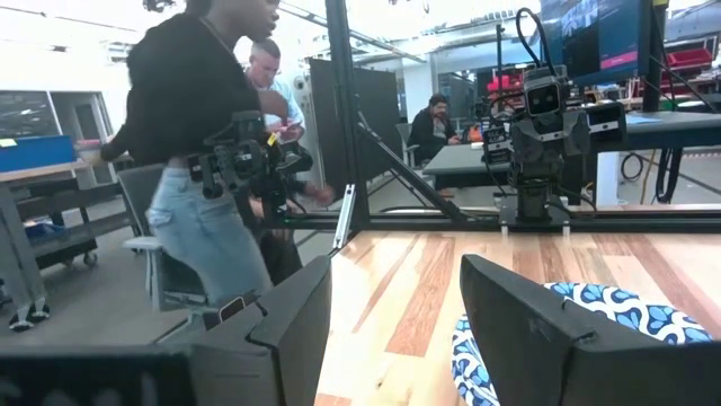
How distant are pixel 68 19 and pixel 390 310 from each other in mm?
5221

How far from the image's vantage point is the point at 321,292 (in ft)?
0.284

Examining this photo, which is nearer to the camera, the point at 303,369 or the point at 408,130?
the point at 303,369

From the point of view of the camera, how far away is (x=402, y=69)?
5.017 meters

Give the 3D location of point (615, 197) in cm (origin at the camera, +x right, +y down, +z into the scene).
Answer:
(209.7, -5.9, 299.9)

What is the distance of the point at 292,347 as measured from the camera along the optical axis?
6.6 cm

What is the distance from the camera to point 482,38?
15.560ft

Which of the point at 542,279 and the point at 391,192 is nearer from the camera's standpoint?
the point at 542,279

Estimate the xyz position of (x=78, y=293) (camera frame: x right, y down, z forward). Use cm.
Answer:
(-213.2, 66.7, 273.1)

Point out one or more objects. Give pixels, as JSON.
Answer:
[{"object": "person", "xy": [186, 96]}]

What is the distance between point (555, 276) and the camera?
1.740 ft

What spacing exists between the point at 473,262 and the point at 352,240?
2.269ft

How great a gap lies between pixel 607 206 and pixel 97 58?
206.06 inches

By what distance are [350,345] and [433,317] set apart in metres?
0.111

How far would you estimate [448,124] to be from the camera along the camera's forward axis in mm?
4706

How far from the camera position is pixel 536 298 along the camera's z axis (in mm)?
75

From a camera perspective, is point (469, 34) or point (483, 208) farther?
point (469, 34)

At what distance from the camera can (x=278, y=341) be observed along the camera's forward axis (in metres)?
0.060
